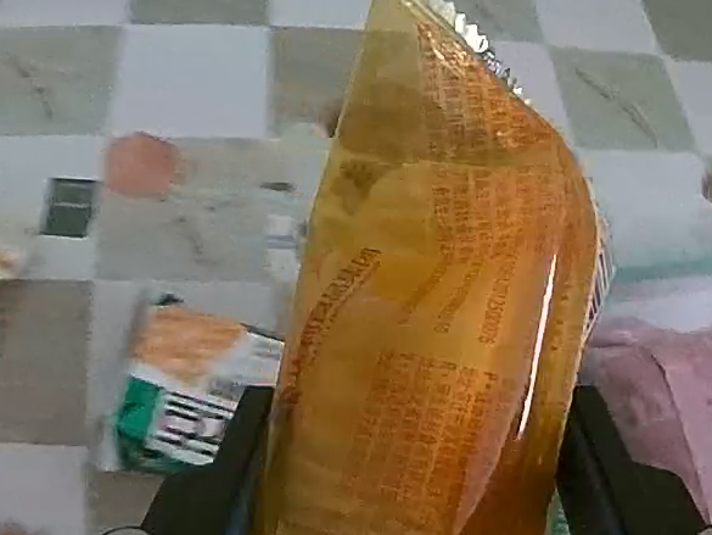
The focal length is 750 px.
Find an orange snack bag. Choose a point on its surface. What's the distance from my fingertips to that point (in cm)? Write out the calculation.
Where the fingertips would meet: at (413, 410), depth ≈ 13.1 cm
Orange snack bag: at (441, 315), depth ≈ 10.1 cm
Forward = object depth - fingertip depth = 10.1 - 13.1 = -3.0 cm
Right of the fingertips ≈ 0.4 cm
Down from the fingertips ≈ -2.1 cm
Total distance = √(forward² + right² + down²) = √((-3.0)² + 0.4² + (-2.1)²) = 3.7 cm
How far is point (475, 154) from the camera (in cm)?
10.7
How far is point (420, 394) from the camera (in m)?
0.099
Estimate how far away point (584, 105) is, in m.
0.336
